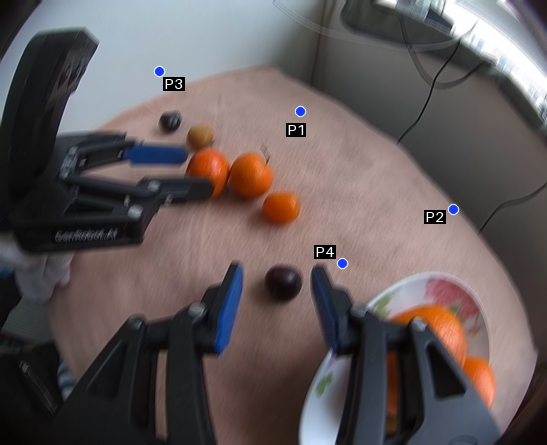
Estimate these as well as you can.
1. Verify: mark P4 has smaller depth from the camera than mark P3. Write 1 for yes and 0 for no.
1
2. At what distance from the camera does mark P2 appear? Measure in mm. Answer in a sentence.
That's 191mm.
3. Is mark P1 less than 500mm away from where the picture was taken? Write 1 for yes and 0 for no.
1
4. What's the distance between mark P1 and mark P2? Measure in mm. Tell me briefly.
236mm
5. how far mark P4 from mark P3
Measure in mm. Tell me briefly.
Approximately 343mm.
